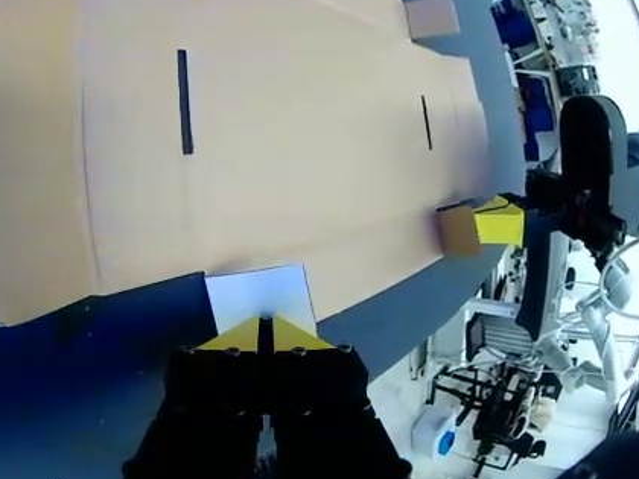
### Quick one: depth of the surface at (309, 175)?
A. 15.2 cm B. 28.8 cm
A.

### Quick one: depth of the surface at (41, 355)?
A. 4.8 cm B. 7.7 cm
B.

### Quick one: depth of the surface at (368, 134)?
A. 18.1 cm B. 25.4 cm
A.

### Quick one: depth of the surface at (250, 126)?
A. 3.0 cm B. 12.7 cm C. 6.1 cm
B.

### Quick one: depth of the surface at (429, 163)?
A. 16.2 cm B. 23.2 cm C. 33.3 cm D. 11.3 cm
B.

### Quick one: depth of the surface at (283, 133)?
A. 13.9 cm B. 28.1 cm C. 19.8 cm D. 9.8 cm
A.

